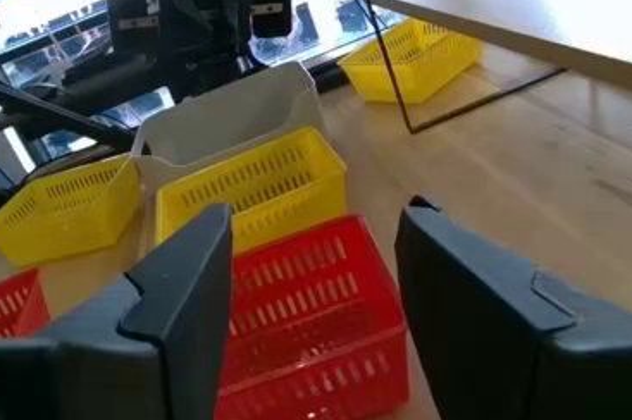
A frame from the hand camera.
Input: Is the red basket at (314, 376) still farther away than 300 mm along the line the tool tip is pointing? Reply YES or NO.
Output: NO
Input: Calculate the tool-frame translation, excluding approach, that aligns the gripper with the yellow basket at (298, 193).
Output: right 1.4 cm, down 13.7 cm
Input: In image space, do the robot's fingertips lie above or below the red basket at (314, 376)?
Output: above
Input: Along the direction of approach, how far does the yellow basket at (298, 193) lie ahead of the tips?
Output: about 28.1 cm
